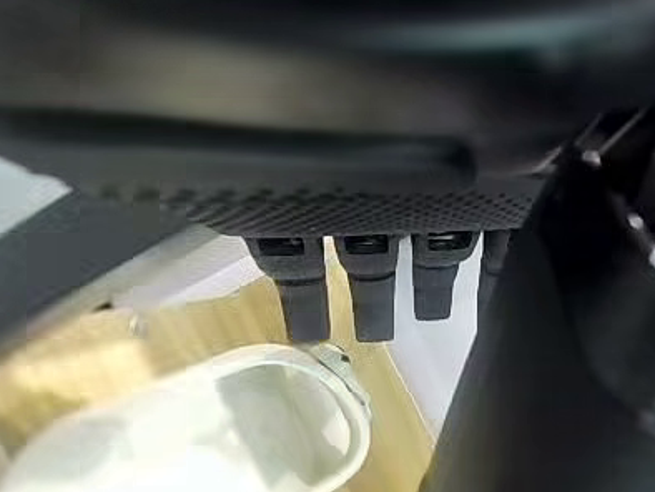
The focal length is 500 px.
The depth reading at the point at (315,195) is 0.079 m.
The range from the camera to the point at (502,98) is 0.051 m.
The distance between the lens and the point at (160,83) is 0.056 m.
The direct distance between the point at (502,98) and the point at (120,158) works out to 0.046 m.
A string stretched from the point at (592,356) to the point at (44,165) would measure 0.069 m.
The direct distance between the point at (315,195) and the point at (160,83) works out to 0.029 m.
